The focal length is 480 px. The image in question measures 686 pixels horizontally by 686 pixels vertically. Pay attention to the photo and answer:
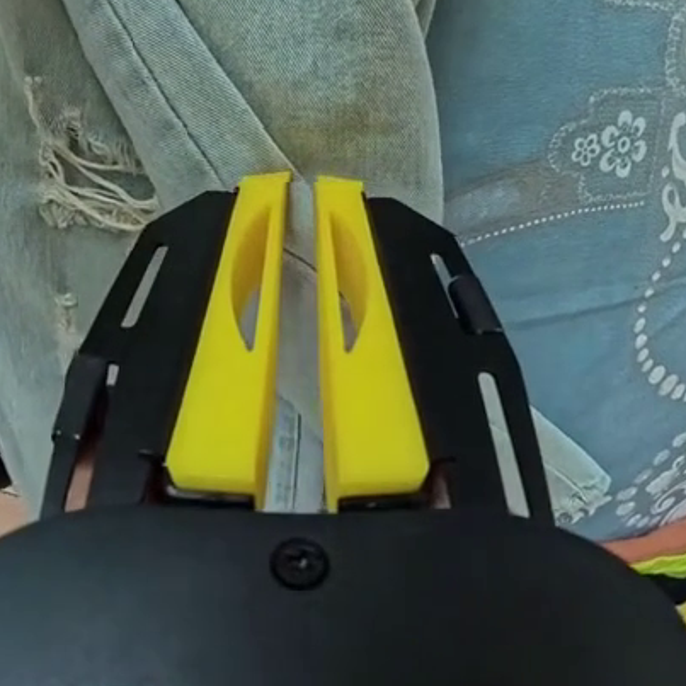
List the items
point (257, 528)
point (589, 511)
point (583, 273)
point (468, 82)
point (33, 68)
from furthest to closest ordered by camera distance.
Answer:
point (589, 511) > point (583, 273) > point (468, 82) > point (33, 68) > point (257, 528)

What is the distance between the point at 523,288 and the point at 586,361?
3.66 inches

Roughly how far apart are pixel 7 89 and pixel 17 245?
88 millimetres

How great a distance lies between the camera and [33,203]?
215 millimetres

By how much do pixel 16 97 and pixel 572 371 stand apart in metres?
0.394

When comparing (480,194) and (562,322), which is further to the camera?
(562,322)

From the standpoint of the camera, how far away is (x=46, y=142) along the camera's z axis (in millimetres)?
197

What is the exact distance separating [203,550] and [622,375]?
0.376 metres

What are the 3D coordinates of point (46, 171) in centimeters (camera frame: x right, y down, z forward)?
(-15.4, -8.0, 20.6)

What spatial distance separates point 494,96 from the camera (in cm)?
22.3

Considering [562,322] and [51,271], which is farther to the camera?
[562,322]

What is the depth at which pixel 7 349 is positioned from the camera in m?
0.266

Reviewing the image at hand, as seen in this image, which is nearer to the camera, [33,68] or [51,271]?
[33,68]

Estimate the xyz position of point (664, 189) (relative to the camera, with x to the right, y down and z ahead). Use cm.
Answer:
(21.5, -8.5, 26.7)

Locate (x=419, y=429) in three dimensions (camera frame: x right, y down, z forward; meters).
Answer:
(0.012, 0.013, 0.074)

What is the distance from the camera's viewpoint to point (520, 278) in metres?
0.287

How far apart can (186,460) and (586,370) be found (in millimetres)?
339

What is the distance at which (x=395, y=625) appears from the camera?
2.01 inches

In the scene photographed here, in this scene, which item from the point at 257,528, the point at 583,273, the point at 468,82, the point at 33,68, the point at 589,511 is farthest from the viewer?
the point at 589,511

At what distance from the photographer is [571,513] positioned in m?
0.447

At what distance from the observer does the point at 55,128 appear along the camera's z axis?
0.635ft

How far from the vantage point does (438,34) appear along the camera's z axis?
0.202 metres

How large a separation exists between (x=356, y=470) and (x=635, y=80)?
284 millimetres
